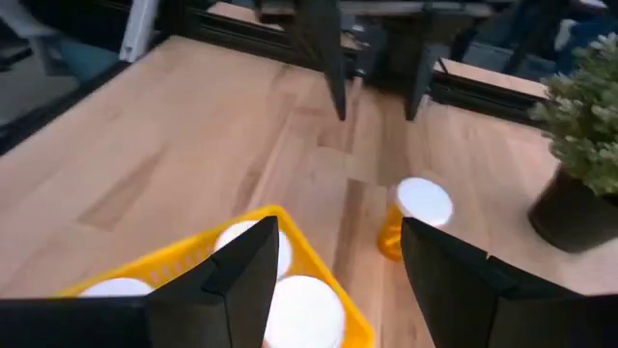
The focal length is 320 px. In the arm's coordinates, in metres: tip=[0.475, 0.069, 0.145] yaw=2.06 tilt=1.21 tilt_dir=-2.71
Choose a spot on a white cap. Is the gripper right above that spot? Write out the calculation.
White cap: at (423, 199)
Going straight down, the gripper lands at: (313, 326)
Gap right in the picture ≈ 0.086 m
Gap up in the picture ≈ 0.102 m
Picture right, in the arm's axes = (cos(yaw), sin(yaw)) = (cos(2.06), sin(2.06)) = (-0.470, 0.883)
Picture up, in the arm's axes = (-sin(yaw), cos(yaw)) = (-0.883, -0.470)
Move = gap right × picture right + gap up × picture up = 0.086 × (-0.470, 0.883) + 0.102 × (-0.883, -0.470) = (-0.130, 0.028) m
New position = tip + move = (0.475, 0.069) + (-0.130, 0.028) = (0.345, 0.097) m
Length of the move = √((-0.130)² + 0.028²) = 0.133 m
Lined up (within 0.02 m)? 0.133 ≥ 0.02, so no
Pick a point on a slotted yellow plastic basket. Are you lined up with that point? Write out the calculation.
Slotted yellow plastic basket: at (157, 267)
Going straight down, the gripper lands at: (313, 326)
Gap right in the picture ≈ -0.093 m
Gap up in the picture ≈ 0.034 m
Picture right, in the arm's axes = (cos(yaw), sin(yaw)) = (cos(2.06), sin(2.06)) = (-0.470, 0.883)
Picture up, in the arm's axes = (-sin(yaw), cos(yaw)) = (-0.883, -0.470)
Move = gap right × picture right + gap up × picture up = -0.093 × (-0.470, 0.883) + 0.034 × (-0.883, -0.470) = (0.014, -0.098) m
New position = tip + move = (0.475, 0.069) + (0.014, -0.098) = (0.489, -0.029) m
Length of the move = √(0.014² + (-0.098)²) = 0.099 m
Lined up (within 0.02 m)? 0.099 ≥ 0.02, so no
